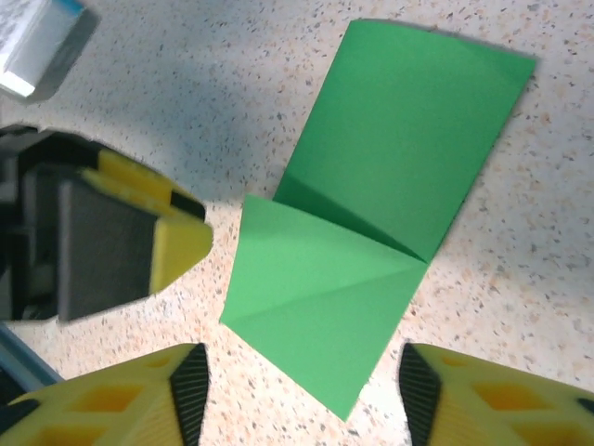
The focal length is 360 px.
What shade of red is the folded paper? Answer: Green
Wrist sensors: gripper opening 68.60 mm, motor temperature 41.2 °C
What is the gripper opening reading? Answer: 68.60 mm
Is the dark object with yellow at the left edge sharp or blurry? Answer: Somewhat blurry
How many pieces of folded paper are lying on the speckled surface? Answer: There is one piece of folded paper.
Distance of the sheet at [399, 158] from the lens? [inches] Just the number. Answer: 7.4
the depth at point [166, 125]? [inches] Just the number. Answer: 10.9
